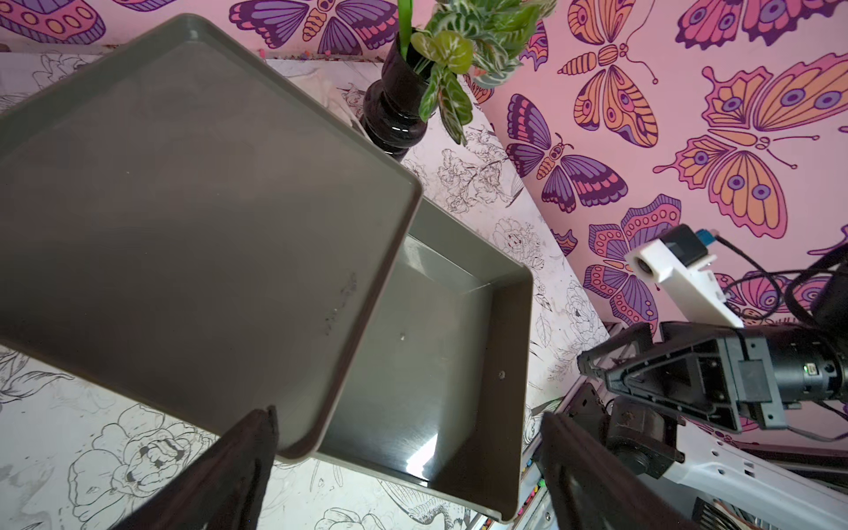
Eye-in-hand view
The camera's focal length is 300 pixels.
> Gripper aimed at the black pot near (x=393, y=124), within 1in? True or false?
false
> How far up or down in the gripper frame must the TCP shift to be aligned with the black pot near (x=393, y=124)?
up 2.3in
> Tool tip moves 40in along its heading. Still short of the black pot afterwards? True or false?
false
